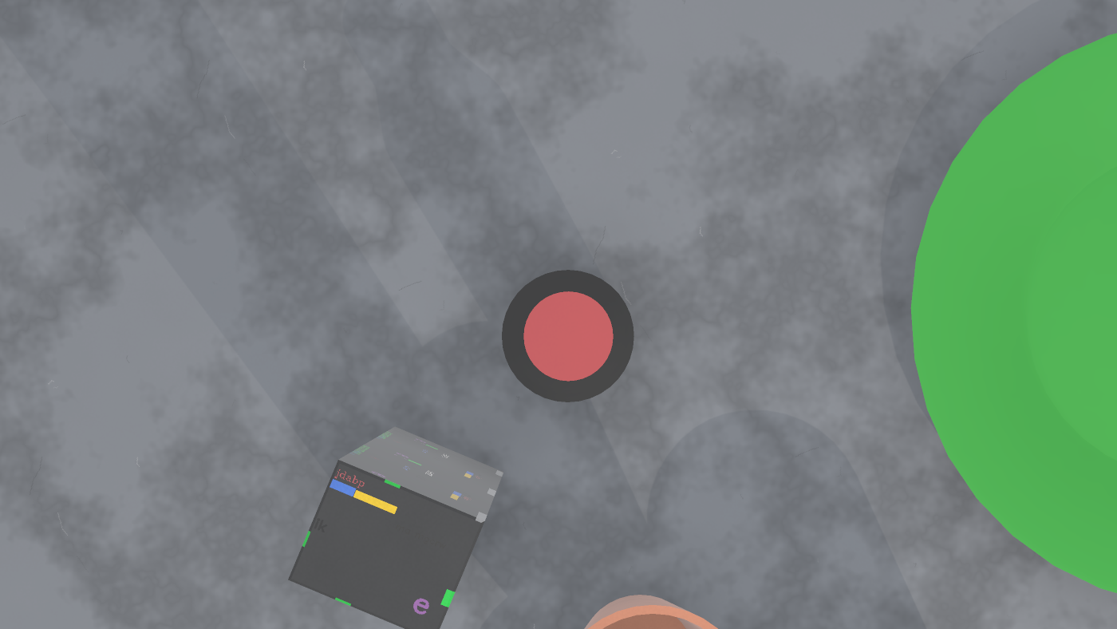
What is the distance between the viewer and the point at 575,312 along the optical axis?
609 mm

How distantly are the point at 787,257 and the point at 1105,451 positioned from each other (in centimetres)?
14.5

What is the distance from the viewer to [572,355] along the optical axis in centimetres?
60.9

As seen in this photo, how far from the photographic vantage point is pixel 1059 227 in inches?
28.00

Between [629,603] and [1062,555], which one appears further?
[1062,555]

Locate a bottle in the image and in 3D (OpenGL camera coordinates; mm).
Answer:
(567, 336), at (3, -7, -609)

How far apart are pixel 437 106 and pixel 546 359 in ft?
0.494

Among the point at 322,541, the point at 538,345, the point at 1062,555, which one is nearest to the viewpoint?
the point at 322,541

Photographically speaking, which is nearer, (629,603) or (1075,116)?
(629,603)

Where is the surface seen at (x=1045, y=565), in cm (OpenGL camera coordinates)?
(19.1, -9.9, -71.4)

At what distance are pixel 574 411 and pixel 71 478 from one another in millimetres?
200

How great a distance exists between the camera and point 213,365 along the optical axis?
28.13 inches

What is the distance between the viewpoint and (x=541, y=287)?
0.633m

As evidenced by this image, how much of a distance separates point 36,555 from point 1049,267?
0.413m

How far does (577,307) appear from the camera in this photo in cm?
60.9

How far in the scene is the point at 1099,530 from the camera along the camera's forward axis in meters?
0.700

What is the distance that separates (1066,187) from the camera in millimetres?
709

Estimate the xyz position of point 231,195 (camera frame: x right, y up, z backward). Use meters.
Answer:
(-0.129, 0.047, -0.715)
